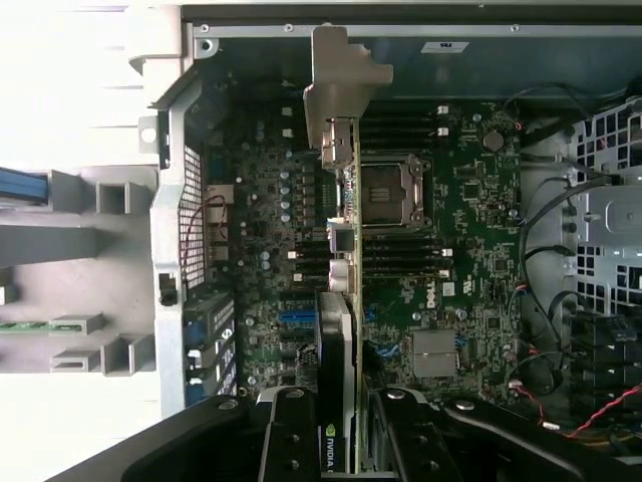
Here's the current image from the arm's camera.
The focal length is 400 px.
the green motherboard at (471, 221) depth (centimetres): 39.2
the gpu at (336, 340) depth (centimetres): 13.3
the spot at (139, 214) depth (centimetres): 39.7
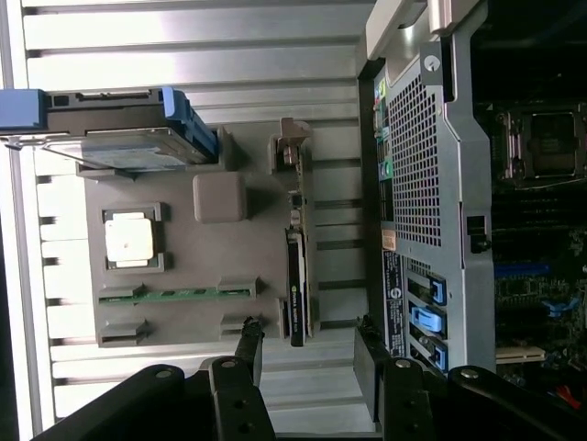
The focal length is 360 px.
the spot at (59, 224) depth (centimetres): 35.0
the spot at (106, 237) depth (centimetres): 32.7
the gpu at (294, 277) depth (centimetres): 27.5
